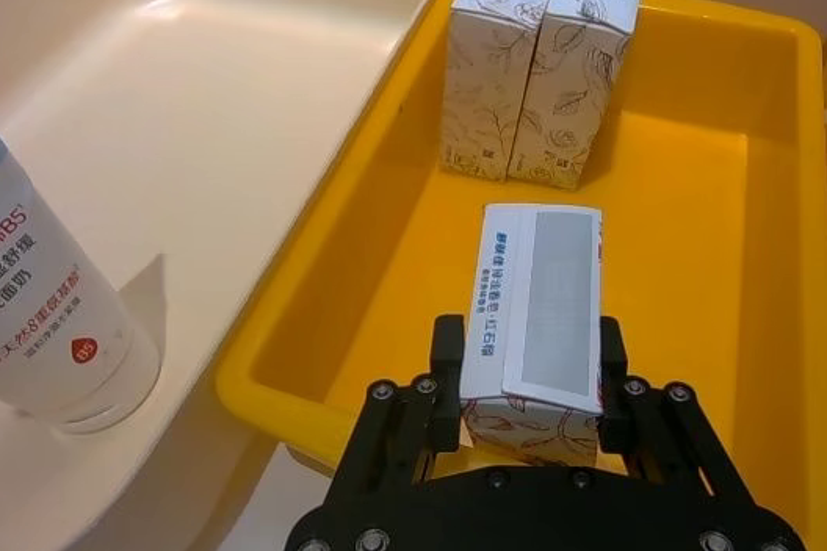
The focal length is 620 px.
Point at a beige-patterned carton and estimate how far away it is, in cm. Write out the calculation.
Position in the image: (497, 8)
Edge pixels: (448, 42), (530, 64)
Size in the image = √((530 − 448)² + (64 − 42)²) = 85 px
Real size ≈ 3.4 cm
Distance from the camera = focal length × real size / size in the image = 620 × 3.4 / 85 = 24.8 cm
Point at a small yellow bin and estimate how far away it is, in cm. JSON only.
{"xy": [707, 169], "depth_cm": 32.1}
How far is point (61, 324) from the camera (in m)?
0.204
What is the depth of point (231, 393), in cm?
17.8
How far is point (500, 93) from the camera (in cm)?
26.5
